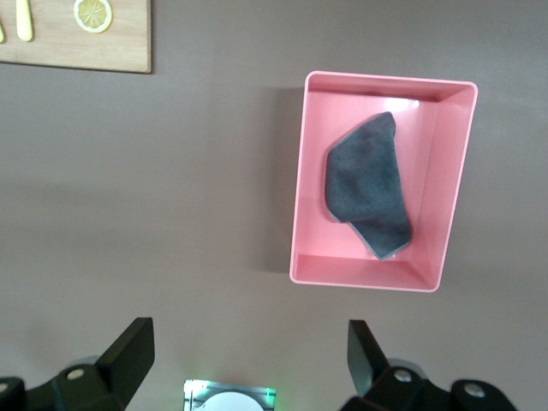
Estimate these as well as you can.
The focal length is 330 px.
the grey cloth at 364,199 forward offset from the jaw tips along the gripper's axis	41.4 cm
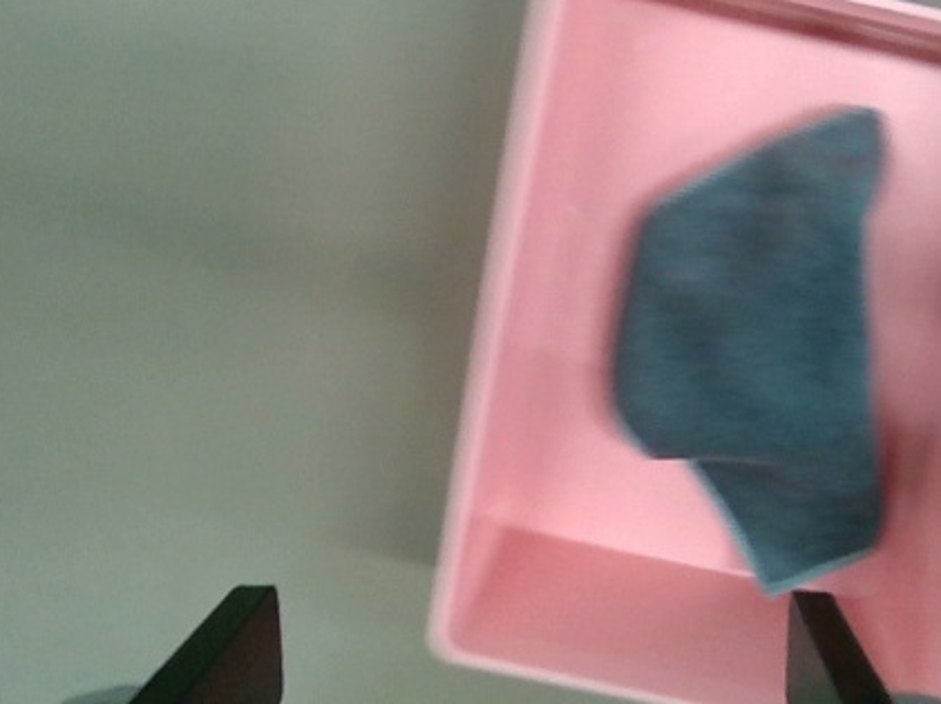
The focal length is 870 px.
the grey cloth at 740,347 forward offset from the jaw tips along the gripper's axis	26.4 cm
